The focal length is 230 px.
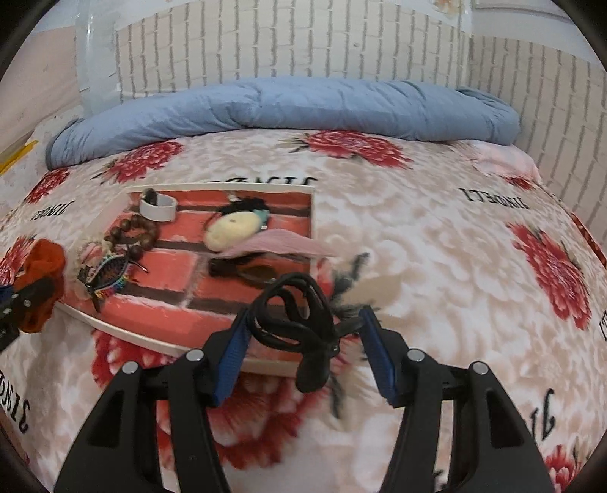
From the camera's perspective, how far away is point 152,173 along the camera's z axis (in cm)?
42.7

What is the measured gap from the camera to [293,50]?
75.4 cm

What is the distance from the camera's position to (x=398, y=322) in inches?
7.99

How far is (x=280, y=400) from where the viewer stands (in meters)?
0.154

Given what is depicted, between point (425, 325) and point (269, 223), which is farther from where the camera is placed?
point (269, 223)

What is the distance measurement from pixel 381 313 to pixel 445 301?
0.257 feet

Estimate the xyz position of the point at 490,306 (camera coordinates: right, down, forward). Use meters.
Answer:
(0.218, 0.068, 0.204)

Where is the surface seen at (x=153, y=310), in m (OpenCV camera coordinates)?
(-0.151, 0.061, 0.193)

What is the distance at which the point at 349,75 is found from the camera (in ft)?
2.793

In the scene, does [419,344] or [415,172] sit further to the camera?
[415,172]

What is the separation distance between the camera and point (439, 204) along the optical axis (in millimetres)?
353

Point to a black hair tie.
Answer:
[294,322]

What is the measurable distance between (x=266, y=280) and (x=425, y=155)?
1.909 feet

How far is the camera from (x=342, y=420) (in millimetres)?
141

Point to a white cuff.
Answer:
[157,206]

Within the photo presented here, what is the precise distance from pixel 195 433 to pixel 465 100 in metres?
0.985

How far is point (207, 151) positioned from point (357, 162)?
349 millimetres

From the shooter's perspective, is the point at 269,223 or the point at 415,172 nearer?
the point at 269,223

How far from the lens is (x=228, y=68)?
78.3cm
